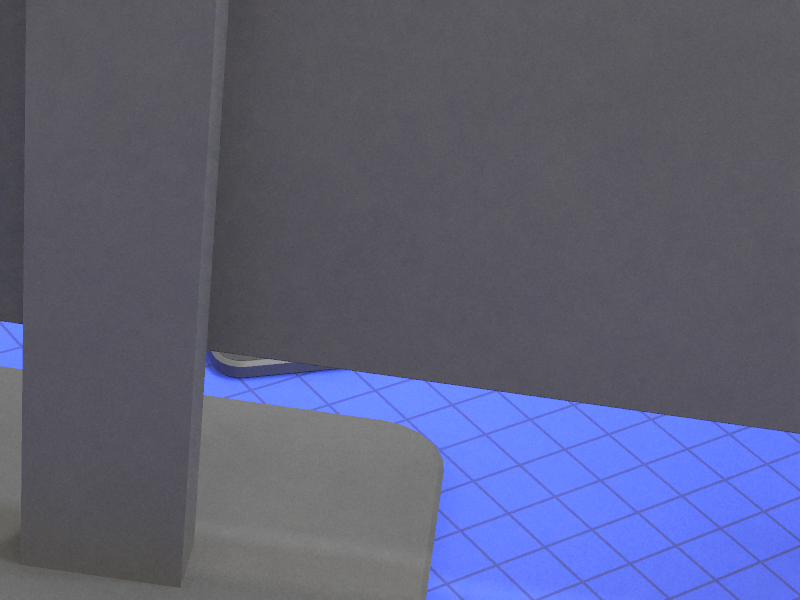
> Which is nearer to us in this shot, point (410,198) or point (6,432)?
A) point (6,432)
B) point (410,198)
B) point (410,198)
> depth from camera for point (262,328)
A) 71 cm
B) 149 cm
A) 71 cm
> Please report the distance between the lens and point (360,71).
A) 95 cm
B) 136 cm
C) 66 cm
C) 66 cm
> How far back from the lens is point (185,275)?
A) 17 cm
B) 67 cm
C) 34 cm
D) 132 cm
B) 67 cm
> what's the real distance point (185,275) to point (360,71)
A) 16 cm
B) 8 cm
B) 8 cm
